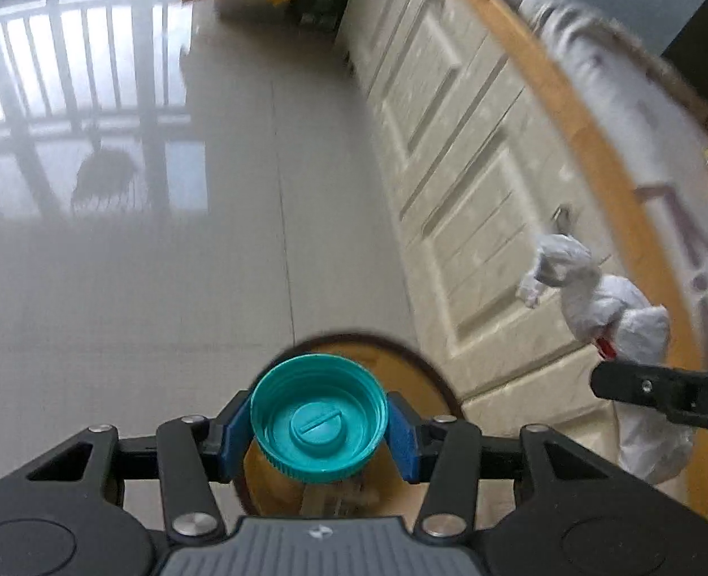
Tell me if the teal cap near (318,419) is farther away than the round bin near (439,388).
No
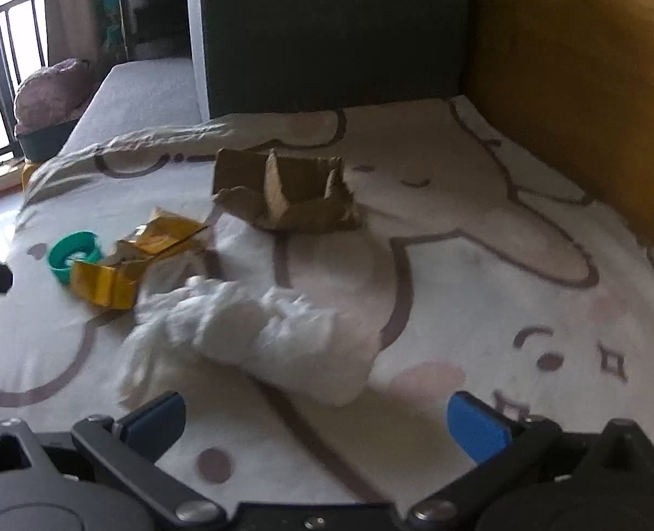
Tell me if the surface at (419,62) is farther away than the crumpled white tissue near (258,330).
Yes
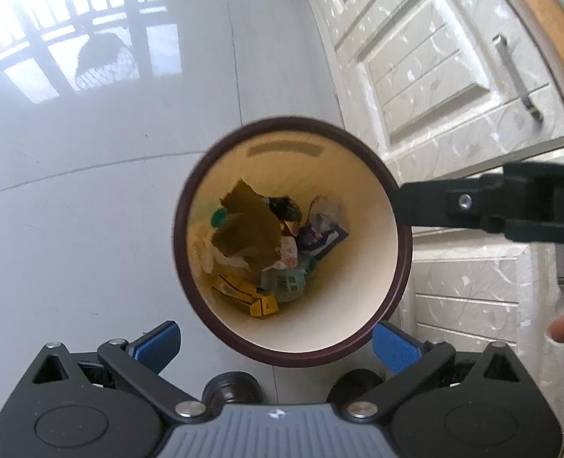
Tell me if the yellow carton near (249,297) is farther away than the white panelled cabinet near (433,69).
Yes
